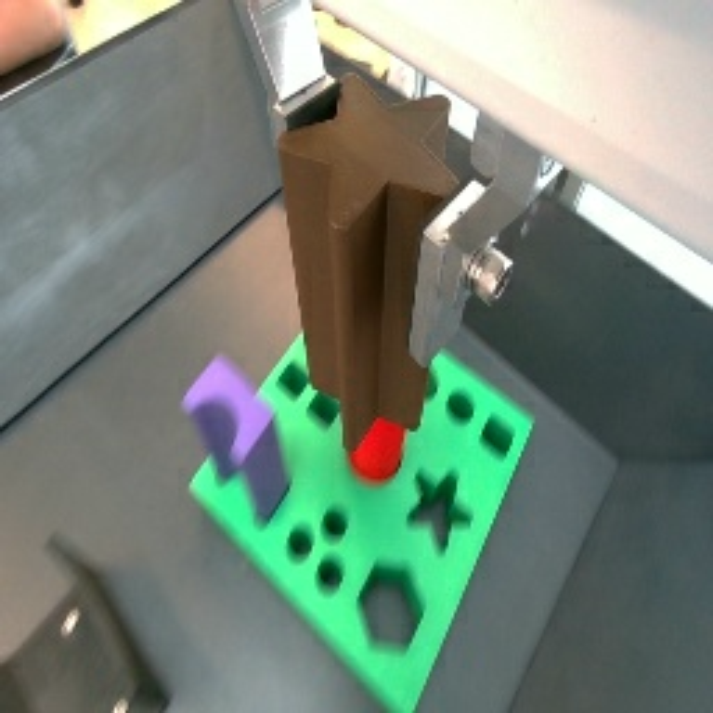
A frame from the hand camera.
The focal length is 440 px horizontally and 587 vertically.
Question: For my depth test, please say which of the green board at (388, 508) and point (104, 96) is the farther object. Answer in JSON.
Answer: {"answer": "point (104, 96)"}

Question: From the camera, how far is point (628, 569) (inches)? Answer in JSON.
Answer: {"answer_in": 14.6}

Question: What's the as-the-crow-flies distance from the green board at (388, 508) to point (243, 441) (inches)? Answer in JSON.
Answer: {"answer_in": 5.8}

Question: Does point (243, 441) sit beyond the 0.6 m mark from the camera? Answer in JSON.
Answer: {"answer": false}

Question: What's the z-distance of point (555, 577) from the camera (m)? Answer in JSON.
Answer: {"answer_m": 0.404}

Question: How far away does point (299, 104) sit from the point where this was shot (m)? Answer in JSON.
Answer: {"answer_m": 0.133}

